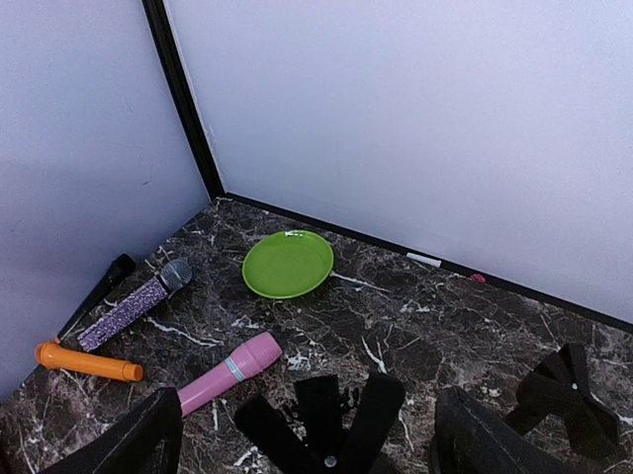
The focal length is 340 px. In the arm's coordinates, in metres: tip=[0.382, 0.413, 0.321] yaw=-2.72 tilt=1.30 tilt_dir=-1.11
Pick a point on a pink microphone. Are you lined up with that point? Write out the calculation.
Pink microphone: pixel (260, 351)
Where the gripper would land if lowered vertically: below the image
Gap right in the image ≈ -0.098 m
Gap up in the image ≈ 0.179 m
Image right, in the arm's axes = (cos(yaw), sin(yaw)) = (cos(-2.72), sin(-2.72)) = (-0.912, -0.409)
Image up, in the arm's axes = (-sin(yaw), cos(yaw)) = (0.409, -0.912)
Move = gap right * image right + gap up * image up = -0.098 * (-0.912, -0.409) + 0.179 * (0.409, -0.912) = (0.163, -0.123) m
Target = tip + move = (0.382, 0.413) + (0.163, -0.123) = (0.545, 0.290) m
Distance to move = sqrt(0.163^2 + (-0.123)^2) = 0.204 m
Lined up (within 0.02 m)? 0.204 >= 0.02, so no
